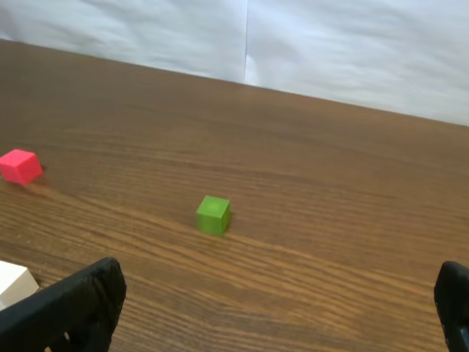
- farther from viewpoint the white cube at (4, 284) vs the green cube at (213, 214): The green cube
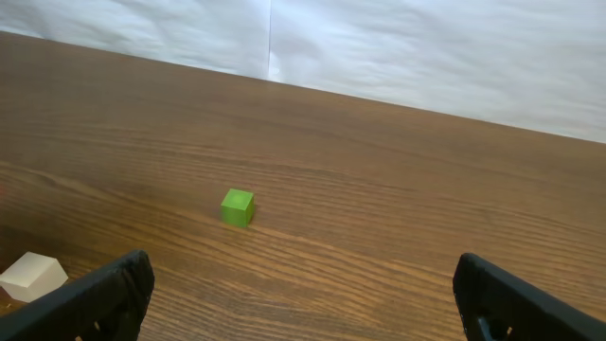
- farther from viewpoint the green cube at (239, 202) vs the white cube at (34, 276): The green cube
